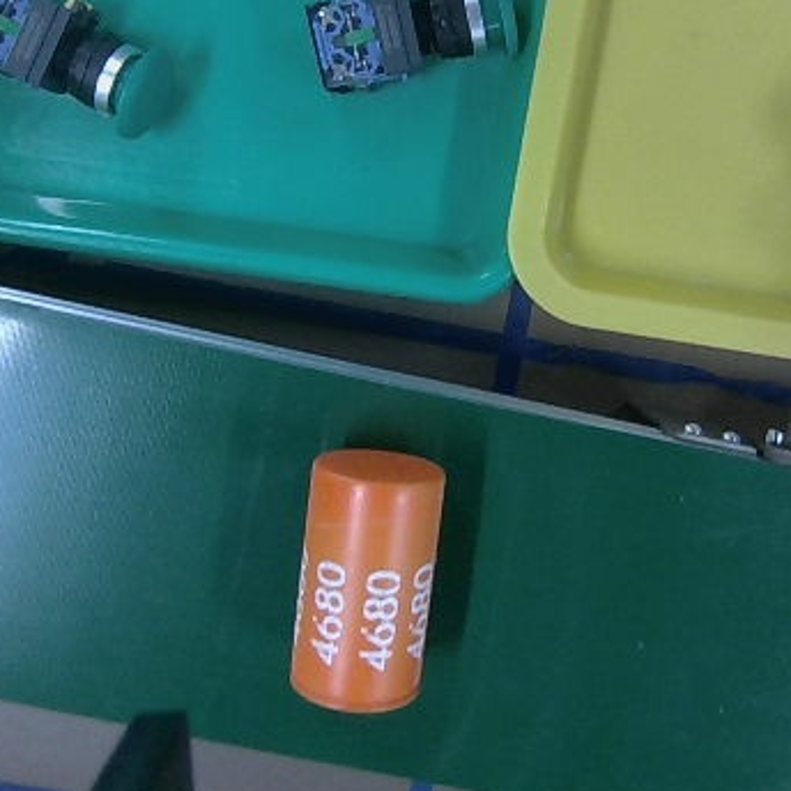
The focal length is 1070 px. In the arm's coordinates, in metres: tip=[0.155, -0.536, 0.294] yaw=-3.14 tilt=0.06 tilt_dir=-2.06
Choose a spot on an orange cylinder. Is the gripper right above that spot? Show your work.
Orange cylinder: at (375, 500)
Where the gripper would land: (448, 467)
Offset right in the picture ≈ -0.026 m
Offset up in the picture ≈ -0.006 m
Picture right, in the arm's axes = (cos(yaw), sin(yaw)) = (cos(-3.14), sin(-3.14)) = (-1.000, -0.002)
Picture up, in the arm's axes = (-sin(yaw), cos(yaw)) = (0.002, -1.000)
Move = offset right × picture right + offset up × picture up = -0.026 × (-1.000, -0.002) + (-0.006) × (0.002, -1.000) = (0.026, 0.006) m
Target = tip + move = (0.155, -0.536) + (0.026, 0.006) = (0.181, -0.530) m
Length of the move = √(0.026² + 0.006²) = 0.027 m
Lined up (within 0.02 m)? 0.027 ≥ 0.02, so no
